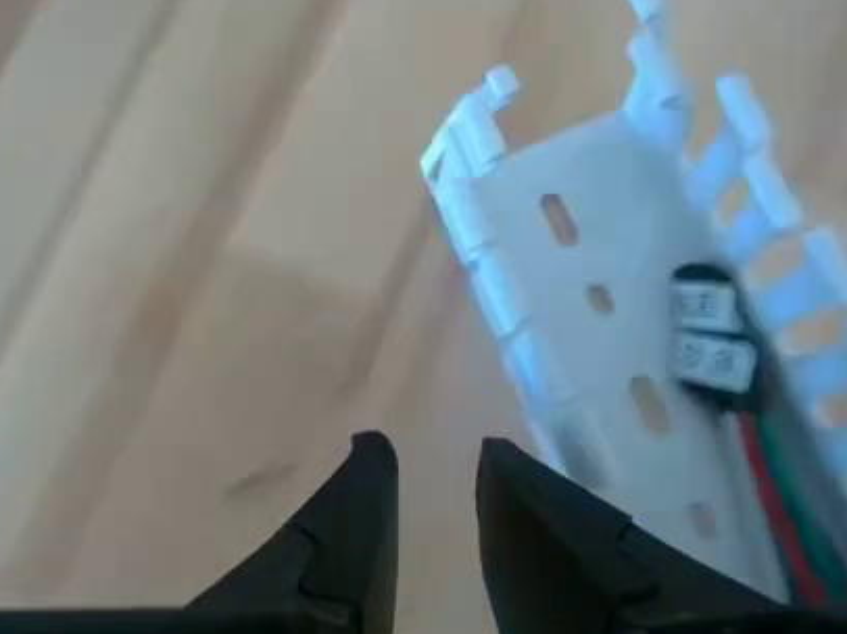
* **the white slotted duct at (631, 334) up/down from approach axis (gripper frame):** 0.5 inches up
* **sideways offset of the white slotted duct at (631, 334) from fingertips:** 1.5 inches to the right
* **tool tip to the white slotted duct at (631, 334) along axis:** 1.1 inches
